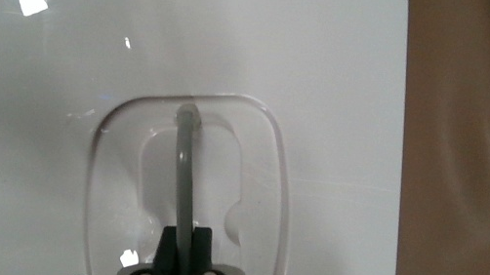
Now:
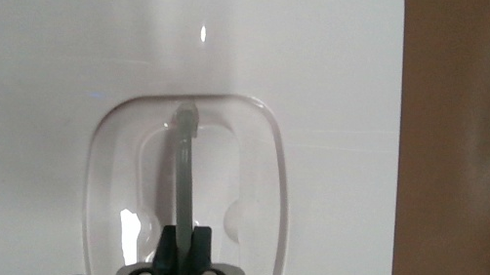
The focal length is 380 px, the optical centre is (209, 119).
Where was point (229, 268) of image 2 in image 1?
moved
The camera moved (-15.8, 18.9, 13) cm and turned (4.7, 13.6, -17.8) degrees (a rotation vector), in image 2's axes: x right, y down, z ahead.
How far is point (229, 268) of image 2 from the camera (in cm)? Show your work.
Match in image 1: it moved, so can't triangulate
Depth ~ 12.8 cm
